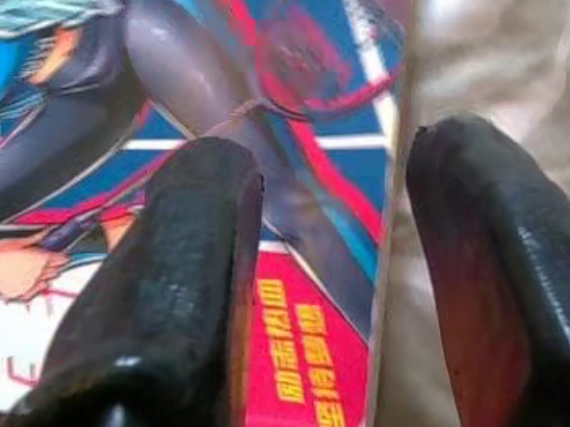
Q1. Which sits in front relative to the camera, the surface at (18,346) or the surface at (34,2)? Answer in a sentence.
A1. Between the surface at (18,346) and the surface at (34,2), the lens is nearest to the surface at (18,346).

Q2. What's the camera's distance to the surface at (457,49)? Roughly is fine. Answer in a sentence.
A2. The camera sees the surface at (457,49) at a depth of 18 centimetres.

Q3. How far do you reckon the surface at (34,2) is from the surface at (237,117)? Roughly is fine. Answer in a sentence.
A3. Measured in 3D, the distance from the surface at (34,2) to the surface at (237,117) is 8 centimetres.

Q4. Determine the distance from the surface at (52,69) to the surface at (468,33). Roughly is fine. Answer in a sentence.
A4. The direct distance between the surface at (52,69) and the surface at (468,33) works out to 12 centimetres.

